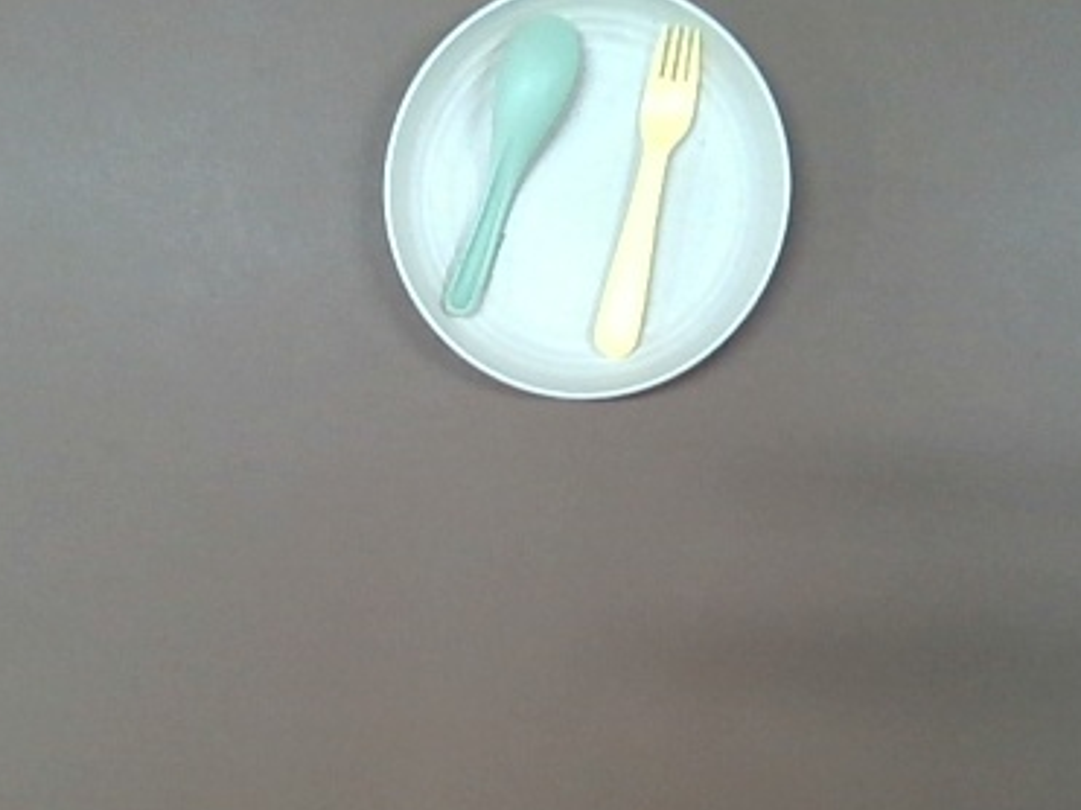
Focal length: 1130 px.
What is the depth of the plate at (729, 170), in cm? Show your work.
True size ~ 20.2 cm
Edge pixels: (386, 187), (788, 187)
Size in pixels = 788 - 386 = 402 px
Depth = focal length * true size / size in pixels = 1130 * 20.2 / 402 = 56.8 cm
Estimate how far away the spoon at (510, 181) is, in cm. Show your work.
True size ~ 14.5 cm
Edge pixels: (479, 306), (552, 15)
Size in pixels = sqrt((552 - 479)**2 + (306 - 15)**2) = 300 px
Depth = focal length * true size / size in pixels = 1130 * 14.5 / 300 = 54.6 cm
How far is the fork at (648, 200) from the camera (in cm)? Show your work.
True size ~ 16.2 cm
Edge pixels: (615, 355), (685, 27)
Size in pixels = sqrt((685 - 615)**2 + (355 - 27)**2) = 335 px
Depth = focal length * true size / size in pixels = 1130 * 16.2 / 335 = 54.6 cm
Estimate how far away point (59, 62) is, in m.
0.577
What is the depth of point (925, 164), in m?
0.565
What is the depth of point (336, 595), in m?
0.630
